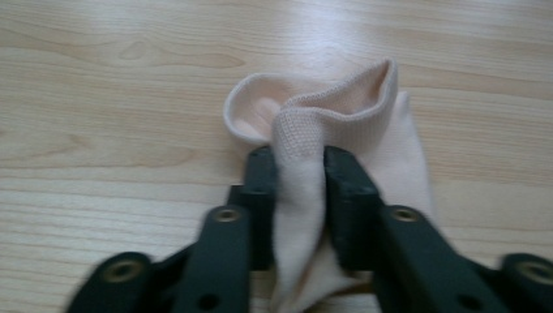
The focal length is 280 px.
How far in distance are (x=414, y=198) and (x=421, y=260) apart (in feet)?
0.133

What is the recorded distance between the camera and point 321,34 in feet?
0.539

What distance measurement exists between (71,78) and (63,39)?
32mm

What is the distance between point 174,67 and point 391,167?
0.379 ft

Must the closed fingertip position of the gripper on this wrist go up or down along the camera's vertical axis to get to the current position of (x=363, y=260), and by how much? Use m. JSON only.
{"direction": "down", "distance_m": 0.021}

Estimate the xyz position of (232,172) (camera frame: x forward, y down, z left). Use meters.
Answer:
(0.114, 0.007, 0.017)

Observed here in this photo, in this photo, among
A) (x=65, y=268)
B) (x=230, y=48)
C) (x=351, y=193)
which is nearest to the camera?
(x=351, y=193)

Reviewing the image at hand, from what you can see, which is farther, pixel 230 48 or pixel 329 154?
pixel 230 48

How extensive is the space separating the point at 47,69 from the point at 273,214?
5.64 inches

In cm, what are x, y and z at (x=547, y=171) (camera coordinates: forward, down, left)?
(12.5, 0.7, -12.0)

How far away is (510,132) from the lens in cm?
13.5

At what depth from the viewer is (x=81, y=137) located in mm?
121

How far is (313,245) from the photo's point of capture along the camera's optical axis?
0.078 meters

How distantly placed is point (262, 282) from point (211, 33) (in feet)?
0.448

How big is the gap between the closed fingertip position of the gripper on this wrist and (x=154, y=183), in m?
0.057

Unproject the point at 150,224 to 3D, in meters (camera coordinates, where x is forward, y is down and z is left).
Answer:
(0.104, 0.025, 0.046)

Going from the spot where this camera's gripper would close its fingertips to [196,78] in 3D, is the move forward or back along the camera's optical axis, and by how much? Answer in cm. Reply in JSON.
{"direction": "forward", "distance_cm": 2.9}

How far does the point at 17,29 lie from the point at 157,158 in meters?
0.120

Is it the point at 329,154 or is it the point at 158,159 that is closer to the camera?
the point at 329,154

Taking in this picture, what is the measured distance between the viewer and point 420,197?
92mm

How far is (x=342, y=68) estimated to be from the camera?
15.1cm

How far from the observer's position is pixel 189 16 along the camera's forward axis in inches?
6.57

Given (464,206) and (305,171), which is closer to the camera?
(305,171)

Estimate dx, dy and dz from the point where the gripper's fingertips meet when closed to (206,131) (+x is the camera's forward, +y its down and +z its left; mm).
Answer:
(14, -18, 40)

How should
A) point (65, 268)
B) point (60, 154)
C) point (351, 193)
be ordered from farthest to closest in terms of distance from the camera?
point (60, 154), point (65, 268), point (351, 193)

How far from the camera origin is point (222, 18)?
16.7 centimetres

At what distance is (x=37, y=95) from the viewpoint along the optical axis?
13.2 cm
